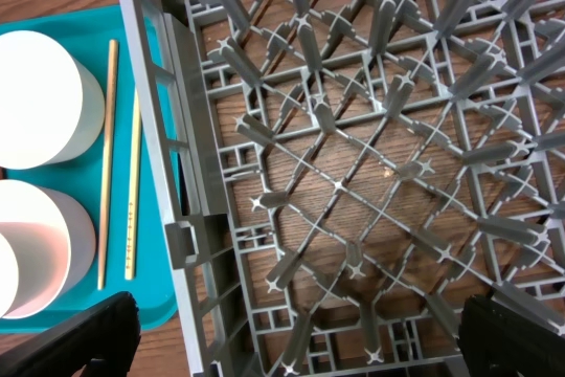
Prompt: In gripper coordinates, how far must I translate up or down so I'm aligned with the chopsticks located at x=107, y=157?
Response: 0.037 m down

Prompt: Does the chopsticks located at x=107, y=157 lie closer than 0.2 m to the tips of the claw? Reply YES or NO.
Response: NO

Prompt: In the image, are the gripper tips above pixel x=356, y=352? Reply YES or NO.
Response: YES

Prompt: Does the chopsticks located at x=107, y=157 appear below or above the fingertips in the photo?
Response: above

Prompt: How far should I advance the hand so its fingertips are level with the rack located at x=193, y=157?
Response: 0.168 m

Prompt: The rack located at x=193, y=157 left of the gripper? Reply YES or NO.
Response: YES

